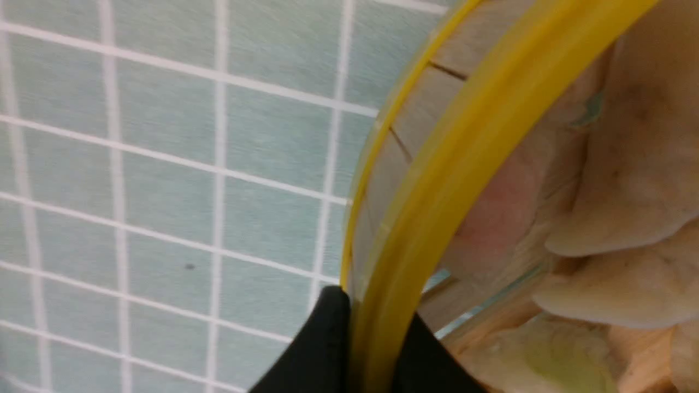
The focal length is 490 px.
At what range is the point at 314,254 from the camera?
214mm

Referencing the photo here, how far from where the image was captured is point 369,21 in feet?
0.574

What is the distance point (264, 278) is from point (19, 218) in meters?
0.120

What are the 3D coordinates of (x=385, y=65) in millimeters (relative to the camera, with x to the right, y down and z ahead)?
(12, -50, 180)

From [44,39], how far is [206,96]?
0.229ft

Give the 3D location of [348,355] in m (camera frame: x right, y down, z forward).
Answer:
(-0.001, 0.027, 0.087)

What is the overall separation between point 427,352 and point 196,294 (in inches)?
6.76

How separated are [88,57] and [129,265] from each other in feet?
0.310

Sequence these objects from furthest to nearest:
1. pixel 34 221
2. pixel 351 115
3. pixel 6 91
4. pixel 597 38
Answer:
1. pixel 34 221
2. pixel 6 91
3. pixel 351 115
4. pixel 597 38

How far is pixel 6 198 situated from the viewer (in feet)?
0.755

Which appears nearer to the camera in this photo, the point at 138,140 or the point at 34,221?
the point at 138,140

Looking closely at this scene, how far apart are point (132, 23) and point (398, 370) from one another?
173mm

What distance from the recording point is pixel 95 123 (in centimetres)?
20.9

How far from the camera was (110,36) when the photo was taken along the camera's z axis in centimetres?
19.4

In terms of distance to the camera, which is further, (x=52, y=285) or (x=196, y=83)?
(x=52, y=285)

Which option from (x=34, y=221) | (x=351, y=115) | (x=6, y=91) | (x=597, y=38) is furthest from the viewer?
(x=34, y=221)

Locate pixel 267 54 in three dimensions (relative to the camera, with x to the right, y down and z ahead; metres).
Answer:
(-0.032, -0.056, 0.186)

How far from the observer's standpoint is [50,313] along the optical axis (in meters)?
0.250

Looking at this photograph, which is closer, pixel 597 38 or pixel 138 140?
pixel 597 38

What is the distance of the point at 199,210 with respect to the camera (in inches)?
8.50

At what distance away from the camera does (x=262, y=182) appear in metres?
0.206

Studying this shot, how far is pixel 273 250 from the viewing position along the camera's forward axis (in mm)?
217

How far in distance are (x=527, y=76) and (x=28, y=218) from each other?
0.796 feet
